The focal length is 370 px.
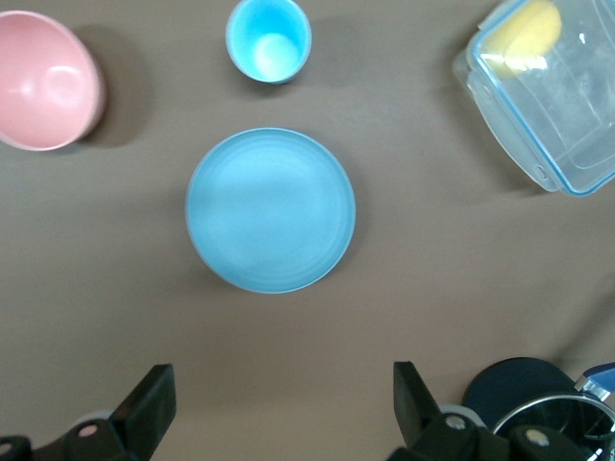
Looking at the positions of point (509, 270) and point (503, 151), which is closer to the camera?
point (503, 151)

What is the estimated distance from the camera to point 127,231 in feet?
1.54

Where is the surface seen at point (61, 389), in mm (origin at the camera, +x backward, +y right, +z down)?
(-519, -349, 222)

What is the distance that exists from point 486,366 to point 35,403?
2.093ft

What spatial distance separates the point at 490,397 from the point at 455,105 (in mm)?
366

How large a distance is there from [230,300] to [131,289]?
130 mm

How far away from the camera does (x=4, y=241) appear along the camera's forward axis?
471 millimetres

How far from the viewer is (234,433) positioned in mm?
535

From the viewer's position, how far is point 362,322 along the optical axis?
0.50 meters

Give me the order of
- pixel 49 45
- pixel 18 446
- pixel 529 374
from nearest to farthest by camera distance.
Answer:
pixel 18 446
pixel 49 45
pixel 529 374

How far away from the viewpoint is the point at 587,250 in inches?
18.60

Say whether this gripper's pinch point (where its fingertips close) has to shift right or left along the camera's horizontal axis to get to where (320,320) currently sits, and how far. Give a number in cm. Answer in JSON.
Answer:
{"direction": "right", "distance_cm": 2.5}

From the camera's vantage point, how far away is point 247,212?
1.520 feet

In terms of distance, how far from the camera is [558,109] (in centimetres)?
37.2

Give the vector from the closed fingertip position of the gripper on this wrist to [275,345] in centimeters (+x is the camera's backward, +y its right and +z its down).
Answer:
(-33.9, -3.6, 9.4)

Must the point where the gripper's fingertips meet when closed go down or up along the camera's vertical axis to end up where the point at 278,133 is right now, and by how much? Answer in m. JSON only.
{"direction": "up", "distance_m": 0.175}

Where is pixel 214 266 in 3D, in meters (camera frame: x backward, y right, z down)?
(-0.463, -0.118, 0.043)

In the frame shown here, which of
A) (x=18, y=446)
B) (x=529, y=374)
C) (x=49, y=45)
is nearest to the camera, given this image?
(x=18, y=446)

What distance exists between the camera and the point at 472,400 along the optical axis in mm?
496

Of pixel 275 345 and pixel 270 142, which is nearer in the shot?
pixel 270 142

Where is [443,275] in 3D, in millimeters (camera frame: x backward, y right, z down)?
(-481, 173, 56)

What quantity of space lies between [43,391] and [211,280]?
0.30m

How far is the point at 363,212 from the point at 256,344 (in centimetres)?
22.8

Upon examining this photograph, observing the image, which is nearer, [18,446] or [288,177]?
[18,446]

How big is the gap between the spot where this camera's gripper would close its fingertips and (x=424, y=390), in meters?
0.06

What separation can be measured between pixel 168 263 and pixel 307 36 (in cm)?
31.6

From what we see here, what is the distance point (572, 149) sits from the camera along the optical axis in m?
0.38
